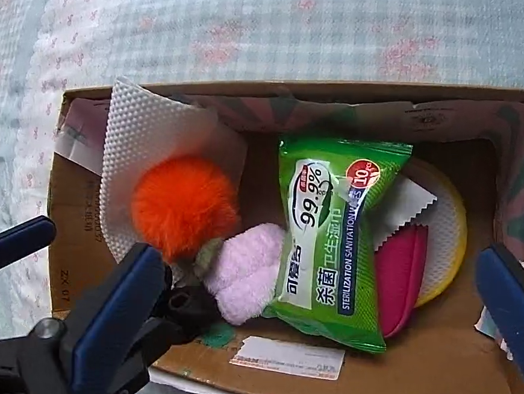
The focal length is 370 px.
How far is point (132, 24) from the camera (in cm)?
35.2
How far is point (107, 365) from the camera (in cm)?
6.8
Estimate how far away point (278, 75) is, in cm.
30.2
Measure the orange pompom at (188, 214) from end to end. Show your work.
Real span ≈ 5.8 cm
Opposite edges: (159, 163), (205, 243)
Span in the image = sqrt((205 - 159)^2 + (243 - 163)^2) = 92 px
